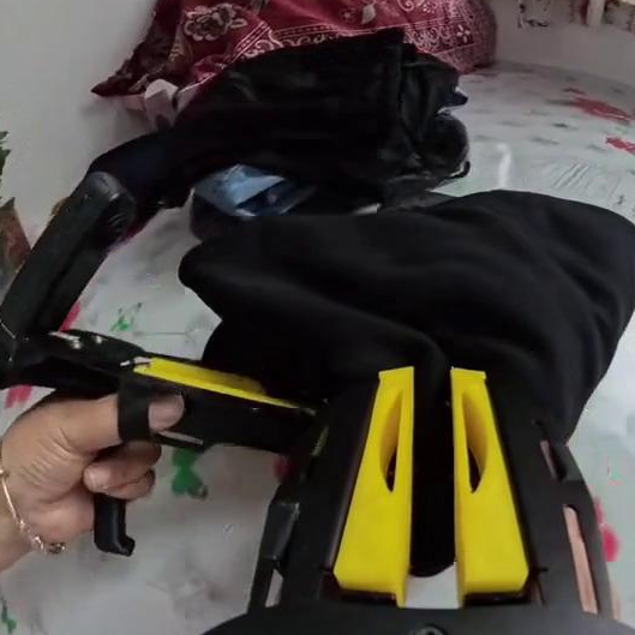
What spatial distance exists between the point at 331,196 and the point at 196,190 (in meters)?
0.20

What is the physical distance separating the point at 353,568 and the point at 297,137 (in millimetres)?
485

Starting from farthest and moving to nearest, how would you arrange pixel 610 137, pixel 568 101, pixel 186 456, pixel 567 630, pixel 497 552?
pixel 568 101, pixel 610 137, pixel 186 456, pixel 497 552, pixel 567 630

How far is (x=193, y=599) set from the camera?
0.670 ft

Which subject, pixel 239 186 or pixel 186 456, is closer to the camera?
pixel 186 456

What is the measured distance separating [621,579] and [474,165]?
2.128 feet

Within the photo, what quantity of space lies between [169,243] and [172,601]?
1.917ft

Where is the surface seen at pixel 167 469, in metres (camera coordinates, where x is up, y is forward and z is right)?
(-0.134, 0.293, -0.151)

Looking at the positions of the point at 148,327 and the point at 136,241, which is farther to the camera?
the point at 136,241

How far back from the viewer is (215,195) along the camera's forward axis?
1.503 feet

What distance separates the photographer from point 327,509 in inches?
2.65

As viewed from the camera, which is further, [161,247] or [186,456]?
[161,247]

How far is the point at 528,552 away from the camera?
0.04 meters

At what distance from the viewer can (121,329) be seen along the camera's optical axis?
1.644 ft

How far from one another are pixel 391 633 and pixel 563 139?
905 millimetres

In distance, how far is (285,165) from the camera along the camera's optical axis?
44.6cm

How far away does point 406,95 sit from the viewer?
436 millimetres

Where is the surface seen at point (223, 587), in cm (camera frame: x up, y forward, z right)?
(-19.4, 20.4, -8.6)

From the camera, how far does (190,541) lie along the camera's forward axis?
24.1 cm

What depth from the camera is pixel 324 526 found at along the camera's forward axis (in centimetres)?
6.4

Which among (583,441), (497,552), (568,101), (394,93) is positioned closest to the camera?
(497,552)

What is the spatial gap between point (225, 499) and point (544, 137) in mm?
890

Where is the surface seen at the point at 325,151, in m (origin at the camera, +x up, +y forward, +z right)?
(0.226, 0.445, 0.001)
